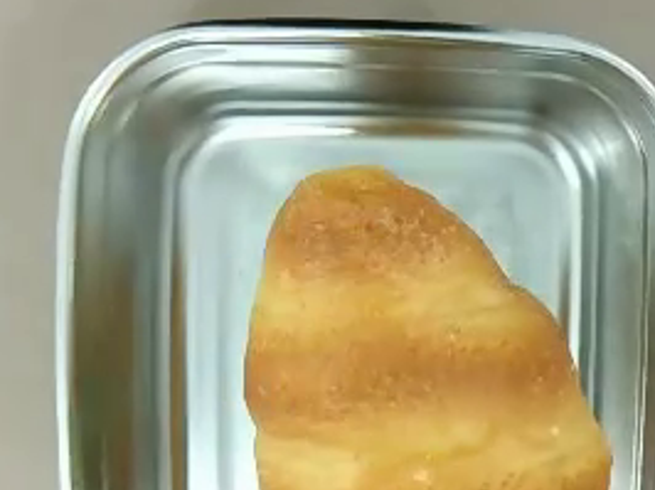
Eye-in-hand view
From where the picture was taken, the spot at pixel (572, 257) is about 22 cm away.
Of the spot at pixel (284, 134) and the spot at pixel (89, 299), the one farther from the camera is the spot at pixel (284, 134).
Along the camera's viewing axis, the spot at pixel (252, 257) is 22 cm out.
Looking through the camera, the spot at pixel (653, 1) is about 22 cm away.
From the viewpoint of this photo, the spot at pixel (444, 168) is 22 cm away.
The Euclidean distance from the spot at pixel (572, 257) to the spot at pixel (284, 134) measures 8 cm.
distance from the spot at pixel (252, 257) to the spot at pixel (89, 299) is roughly 5 cm
